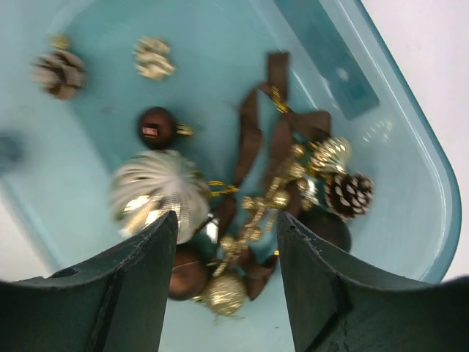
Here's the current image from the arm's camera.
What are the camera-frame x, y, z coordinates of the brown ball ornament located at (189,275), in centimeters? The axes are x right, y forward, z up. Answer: (-3.6, 23.1, -7.8)
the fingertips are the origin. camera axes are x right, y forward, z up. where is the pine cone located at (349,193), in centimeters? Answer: (9.5, 7.8, 0.8)
